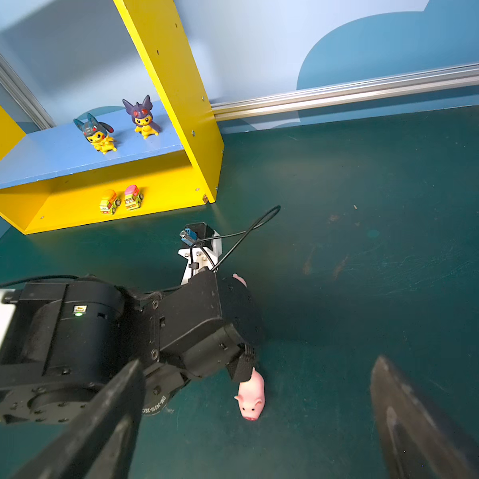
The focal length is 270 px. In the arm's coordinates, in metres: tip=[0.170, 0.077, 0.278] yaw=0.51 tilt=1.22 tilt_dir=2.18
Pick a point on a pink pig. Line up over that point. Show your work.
Pink pig: at (251, 396)
Going straight down, the gripper lands at: (313, 455)
Error right in the image ~ -0.064 m
Error up in the image ~ 0.048 m
Image right, in the arm's axes = (cos(yaw), sin(yaw)) = (cos(0.51), sin(0.51)) = (0.873, 0.488)
Image up, in the arm's axes = (-sin(yaw), cos(yaw)) = (-0.488, 0.873)
Move = error right * image right + error up * image up = -0.064 * (0.873, 0.488) + 0.048 * (-0.488, 0.873) = (-0.079, 0.011) m
Target = tip + move = (0.170, 0.077) + (-0.079, 0.011) = (0.091, 0.088) m
Distance to move = sqrt((-0.079)**2 + 0.011**2) = 0.080 m
Lined up to begin with (within 0.02 m)? 0.080 >= 0.02, so no
